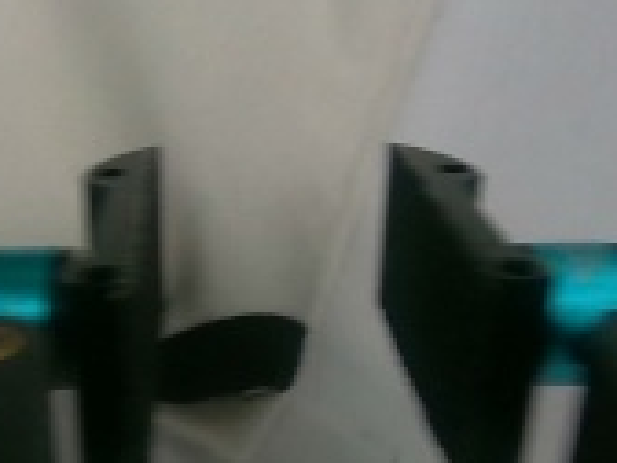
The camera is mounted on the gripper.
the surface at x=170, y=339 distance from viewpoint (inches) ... 4.5
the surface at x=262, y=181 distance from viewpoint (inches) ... 5.5
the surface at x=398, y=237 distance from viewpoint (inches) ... 4.0
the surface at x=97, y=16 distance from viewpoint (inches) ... 6.1
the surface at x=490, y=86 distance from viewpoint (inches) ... 6.1
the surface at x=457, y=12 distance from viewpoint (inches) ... 6.4
